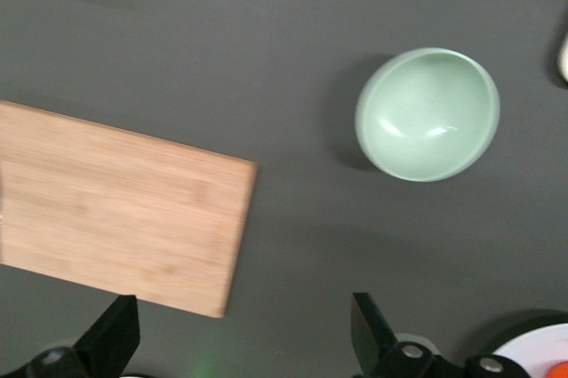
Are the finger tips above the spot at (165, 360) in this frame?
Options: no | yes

yes

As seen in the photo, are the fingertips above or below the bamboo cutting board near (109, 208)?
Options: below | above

below

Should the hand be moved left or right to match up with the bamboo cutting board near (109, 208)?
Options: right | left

left

